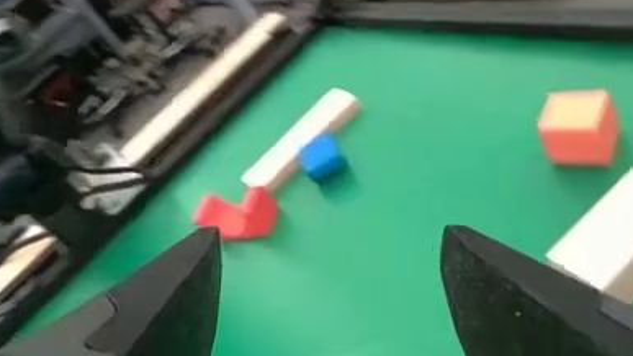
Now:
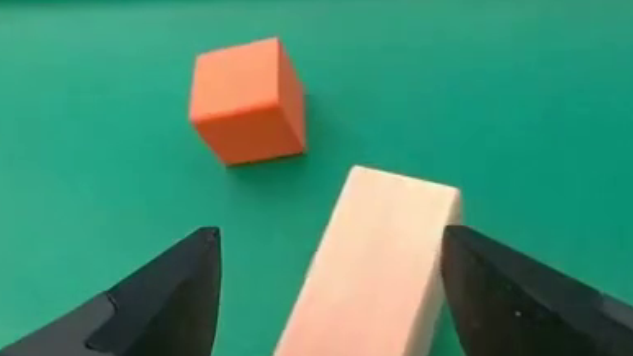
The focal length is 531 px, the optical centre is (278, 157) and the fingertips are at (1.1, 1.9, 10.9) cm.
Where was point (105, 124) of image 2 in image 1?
[480, 126]
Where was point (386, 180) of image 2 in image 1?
out of view
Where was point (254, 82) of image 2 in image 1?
[584, 115]
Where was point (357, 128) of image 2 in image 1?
out of view
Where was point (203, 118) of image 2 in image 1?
[546, 132]
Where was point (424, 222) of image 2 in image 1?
out of view
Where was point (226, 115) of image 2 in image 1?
[562, 130]
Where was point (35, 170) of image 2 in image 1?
[432, 144]
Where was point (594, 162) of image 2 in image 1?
out of view
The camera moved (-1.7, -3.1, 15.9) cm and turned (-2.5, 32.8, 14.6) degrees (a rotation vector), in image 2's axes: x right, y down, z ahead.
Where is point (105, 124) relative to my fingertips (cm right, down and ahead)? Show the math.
Same point in image 1: (480, 126)
Lens distortion: small
With the camera's turn undone = (480, 126) rotated by (2.5, -32.8, -14.6) degrees = (152, 94)
Disparity in x = 152 − 105 = 47 px
Pixels from centre = 152 − 278 = -126 px
Depth = (focal length × move right − pixels from centre × move ahead) ÷ disparity = (531 × (-1.7) − (-126) × 15.9) ÷ 47 = (-902.7 − (-2003.4)) ÷ 47 = 1100.7 ÷ 47 = 23.4 cm
Right of the camera = (x − centre x) × depth ÷ focal length = (105 − 278) × 23.4 ÷ 531 = -7.6 cm
Down from the camera = (y − centre y) × depth ÷ focal length = (124 − 157) × 23.4 ÷ 531 = -1.5 cm
From the fingertips = (right, down, depth) − fingertips = (-7.6, -1.5, 23.4) − (1.1, 1.9, 10.9) = (-8.7, -3.4, 12.5) cm
Is that point where the fingertips would close? no
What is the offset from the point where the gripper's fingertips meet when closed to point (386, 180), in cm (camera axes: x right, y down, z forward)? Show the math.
Same point in image 1: out of view, so can't triangulate
Estimated depth ≈ 13.3 cm
Right of the camera = (x − centre x) × depth ÷ focal length = (386 − 278) × 13.3 ÷ 531 = 2.7 cm
Down from the camera = (y − centre y) × depth ÷ focal length = (180 − 157) × 13.3 ÷ 531 = 0.6 cm
From the fingertips = (right, down, depth) − fingertips = (2.7, 0.6, 13.3) − (1.1, 1.9, 10.9) = (1.6, -1.3, 2.4) cm
Is that point where the fingertips would close? no
